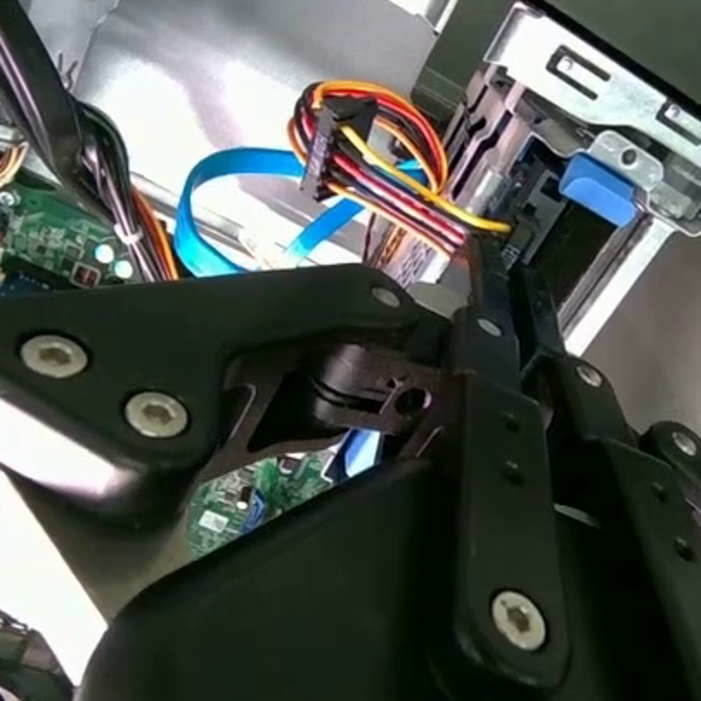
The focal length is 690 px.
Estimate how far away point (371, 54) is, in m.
0.281
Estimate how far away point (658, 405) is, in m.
0.232
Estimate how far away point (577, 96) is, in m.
0.130
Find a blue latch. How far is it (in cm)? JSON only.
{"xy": [596, 184], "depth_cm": 14.4}
